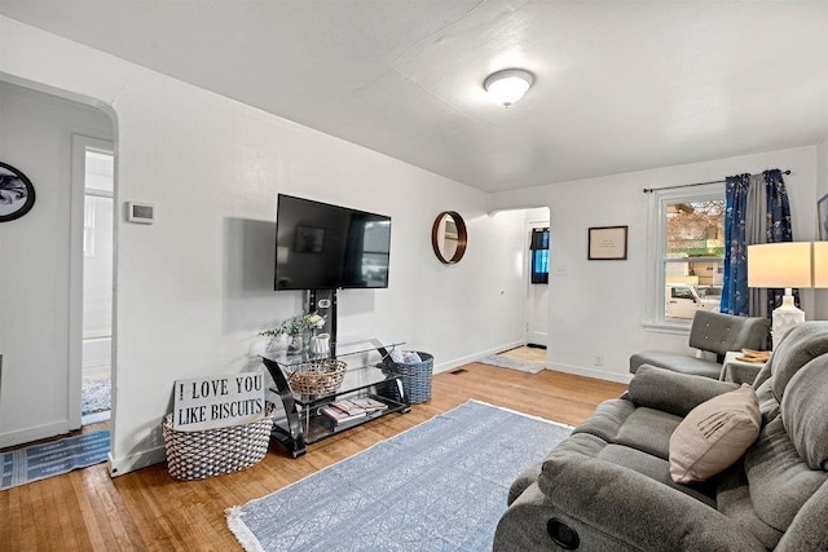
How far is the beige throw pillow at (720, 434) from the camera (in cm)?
117.3
